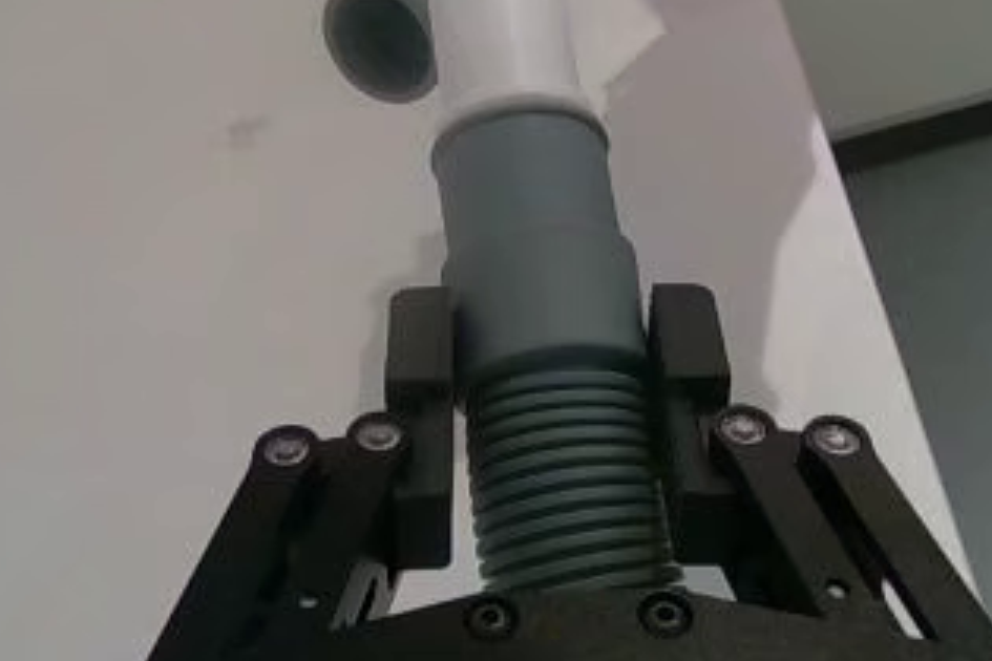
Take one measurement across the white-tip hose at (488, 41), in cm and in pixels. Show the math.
Physical span ≈ 2.0 cm
Edges: (436, 48), (567, 33)
Span in the image = √((567 - 436)² + (48 - 33)²) = 132 px
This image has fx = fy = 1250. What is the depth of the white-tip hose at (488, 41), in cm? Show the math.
Depth = focal length · physical span / span in the image = 1250 · 2.0 / 132 = 18.9 cm
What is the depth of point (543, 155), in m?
0.175
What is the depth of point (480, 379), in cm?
16.7
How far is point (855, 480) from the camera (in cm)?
14.9
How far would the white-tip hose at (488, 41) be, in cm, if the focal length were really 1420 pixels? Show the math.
Depth = focal length · physical span / span in the image = 1420 · 2.0 / 132 = 21.5 cm
